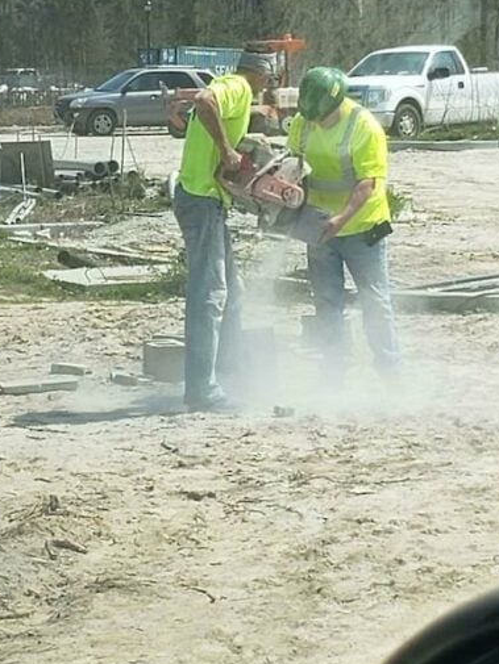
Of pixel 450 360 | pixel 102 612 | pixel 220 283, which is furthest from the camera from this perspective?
pixel 450 360

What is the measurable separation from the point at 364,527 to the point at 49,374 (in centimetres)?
402

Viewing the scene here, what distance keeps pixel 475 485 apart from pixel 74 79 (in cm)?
5915

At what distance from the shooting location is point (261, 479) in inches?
284

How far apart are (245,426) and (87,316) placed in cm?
429

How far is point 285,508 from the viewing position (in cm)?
673

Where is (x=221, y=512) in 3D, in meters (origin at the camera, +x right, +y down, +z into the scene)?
(-0.11, 0.74, 6.70)

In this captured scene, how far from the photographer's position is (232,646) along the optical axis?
519 cm

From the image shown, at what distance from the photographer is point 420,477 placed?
714 centimetres

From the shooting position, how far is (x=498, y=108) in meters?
35.3

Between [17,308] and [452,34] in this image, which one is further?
[452,34]

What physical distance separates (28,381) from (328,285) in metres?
1.86

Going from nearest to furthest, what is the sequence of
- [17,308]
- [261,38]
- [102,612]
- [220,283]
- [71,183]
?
[102,612]
[220,283]
[17,308]
[71,183]
[261,38]

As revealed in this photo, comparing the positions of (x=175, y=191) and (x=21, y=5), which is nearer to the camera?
(x=175, y=191)

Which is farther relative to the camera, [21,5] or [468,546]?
[21,5]

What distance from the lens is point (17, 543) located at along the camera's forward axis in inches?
246

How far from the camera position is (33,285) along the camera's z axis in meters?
14.3

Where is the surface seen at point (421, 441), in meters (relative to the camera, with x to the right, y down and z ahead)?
(0.83, 0.53, 7.87)

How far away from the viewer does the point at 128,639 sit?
528 centimetres

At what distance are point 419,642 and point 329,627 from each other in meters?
3.50

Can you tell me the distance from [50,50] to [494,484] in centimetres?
6128

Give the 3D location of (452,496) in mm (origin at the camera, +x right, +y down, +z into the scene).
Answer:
(845, 686, 6788)

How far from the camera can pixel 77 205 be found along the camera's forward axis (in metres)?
21.0
